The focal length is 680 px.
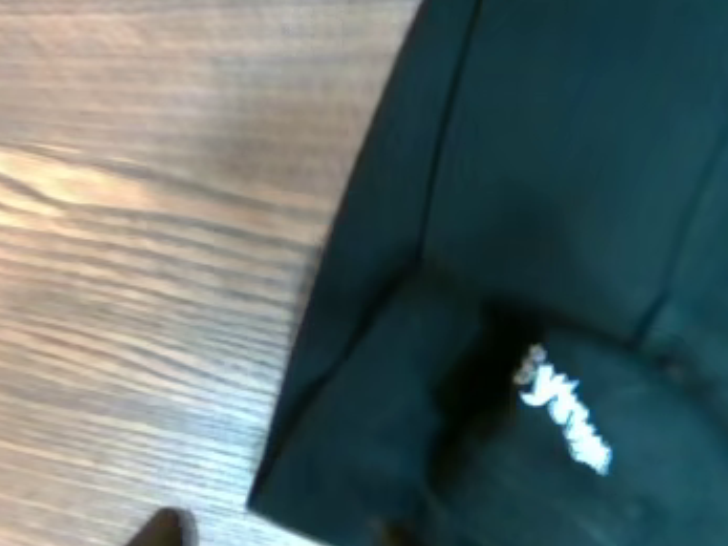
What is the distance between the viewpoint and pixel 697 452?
7.02 inches

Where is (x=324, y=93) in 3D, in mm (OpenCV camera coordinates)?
(-10, -44, 171)

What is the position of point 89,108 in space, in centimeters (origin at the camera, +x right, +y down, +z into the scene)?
(-7.3, -4.4, 17.6)

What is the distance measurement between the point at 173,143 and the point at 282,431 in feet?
0.29

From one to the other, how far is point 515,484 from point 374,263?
0.212 feet

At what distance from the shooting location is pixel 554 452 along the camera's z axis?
6.64 inches

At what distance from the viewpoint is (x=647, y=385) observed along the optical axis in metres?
0.17

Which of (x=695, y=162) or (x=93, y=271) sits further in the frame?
(x=93, y=271)

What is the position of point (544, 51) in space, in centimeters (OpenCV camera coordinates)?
(4.0, -4.9, 16.0)

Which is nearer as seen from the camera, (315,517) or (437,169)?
(437,169)

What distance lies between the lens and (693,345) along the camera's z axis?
0.586 feet

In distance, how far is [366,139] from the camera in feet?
0.57

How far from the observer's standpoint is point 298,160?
0.18 metres

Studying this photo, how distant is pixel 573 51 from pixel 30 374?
0.578 ft

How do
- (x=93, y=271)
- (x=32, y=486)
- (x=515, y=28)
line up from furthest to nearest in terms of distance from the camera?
1. (x=32, y=486)
2. (x=93, y=271)
3. (x=515, y=28)

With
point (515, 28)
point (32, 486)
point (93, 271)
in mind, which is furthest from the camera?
point (32, 486)

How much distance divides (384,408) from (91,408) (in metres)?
0.09

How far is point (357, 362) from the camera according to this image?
0.611 feet

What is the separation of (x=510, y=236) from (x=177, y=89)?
0.09 m

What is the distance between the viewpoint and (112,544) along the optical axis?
0.22m

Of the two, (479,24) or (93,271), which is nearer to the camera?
(479,24)

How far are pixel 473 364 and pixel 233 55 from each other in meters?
0.10

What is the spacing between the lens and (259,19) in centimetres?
16.7
